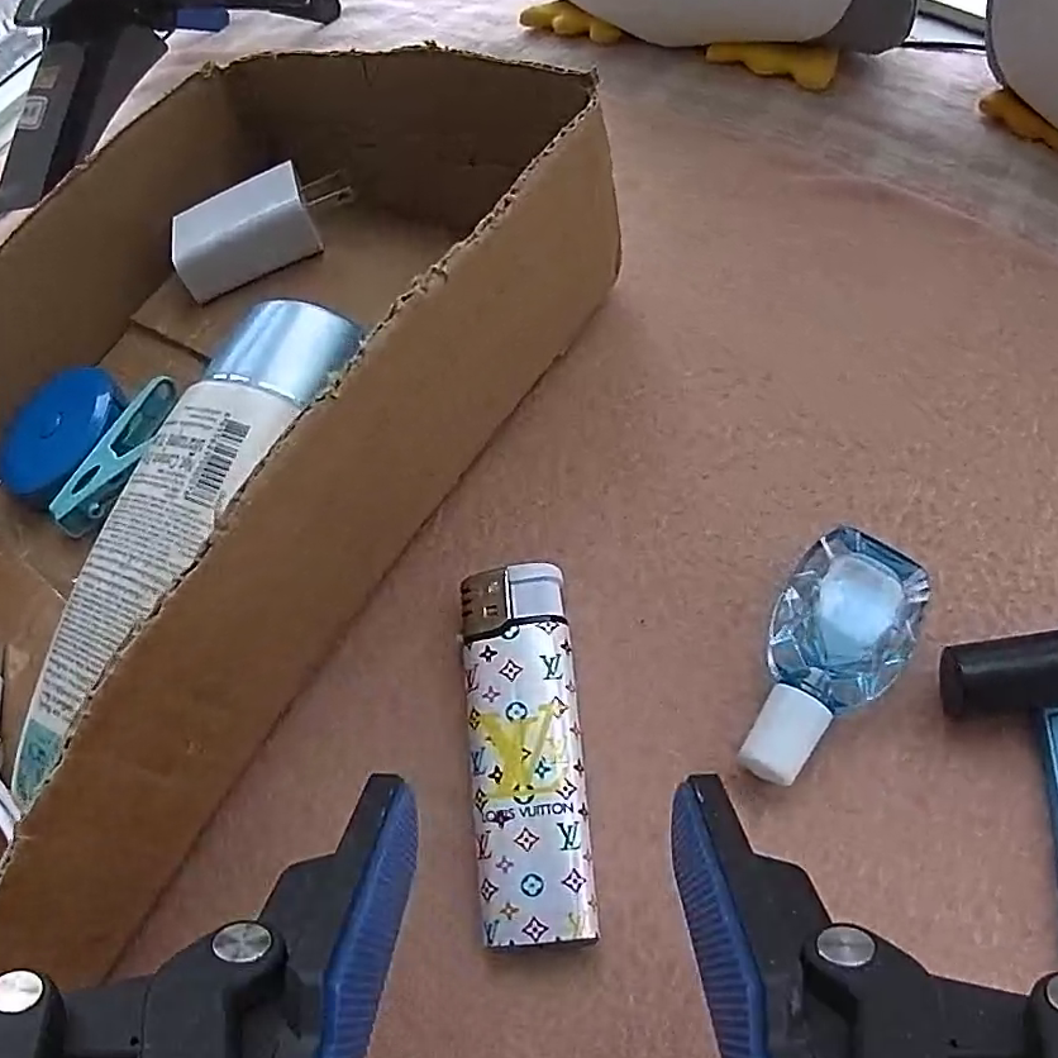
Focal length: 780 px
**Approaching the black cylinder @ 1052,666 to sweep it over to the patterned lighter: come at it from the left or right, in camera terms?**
Right

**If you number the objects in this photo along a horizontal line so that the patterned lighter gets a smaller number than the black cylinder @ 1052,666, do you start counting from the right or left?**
Left

